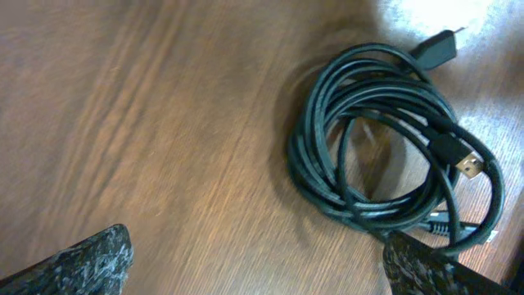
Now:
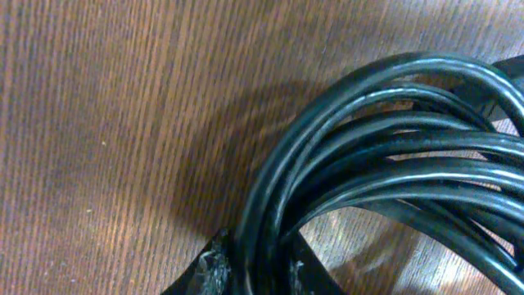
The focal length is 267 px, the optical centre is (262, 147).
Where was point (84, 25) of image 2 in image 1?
[252, 18]
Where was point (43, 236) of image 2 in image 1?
[207, 108]
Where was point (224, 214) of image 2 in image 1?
[293, 115]
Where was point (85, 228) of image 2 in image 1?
[227, 108]
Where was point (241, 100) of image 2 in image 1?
[311, 61]
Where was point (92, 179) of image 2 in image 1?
[237, 85]
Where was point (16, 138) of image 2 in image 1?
[210, 59]
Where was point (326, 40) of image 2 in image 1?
[352, 42]
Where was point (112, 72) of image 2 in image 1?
[258, 39]
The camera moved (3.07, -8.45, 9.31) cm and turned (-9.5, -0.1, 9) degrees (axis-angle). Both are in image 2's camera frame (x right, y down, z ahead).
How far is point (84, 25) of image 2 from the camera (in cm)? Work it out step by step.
Same point in image 1: (252, 18)
Lens distortion: small
Corrected for the turn = (252, 18) rotated by (9.5, 0.1, -9) degrees = (226, -38)
Disparity in x = 226 - 84 = 142 px
Pixels from centre = 226 - 262 = -36 px
Depth = (focal length * move right - pixels from centre * move ahead) / disparity = (267 * 3.07 - (-36) * 9.31) / 142 = (819.69 - (-335.16)) / 142 = 1154.85 / 142 = 8.1 cm
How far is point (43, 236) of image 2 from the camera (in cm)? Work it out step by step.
Same point in image 1: (207, 108)
Lens distortion: small
Corrected for the turn = (207, 108) rotated by (9.5, 0.1, -9) degrees = (196, 71)
Disparity in y = 71 - 236 = -165 px
Pixels from centre = 71 - 147 = -76 px
Depth = (focal length * move down - pixels from centre * move ahead) / disparity = (267 * (-8.45) - (-76) * 9.31) / (-165) = (-2256.15 - (-707.56)) / (-165) = -1548.59 / (-165) = 9.4 cm
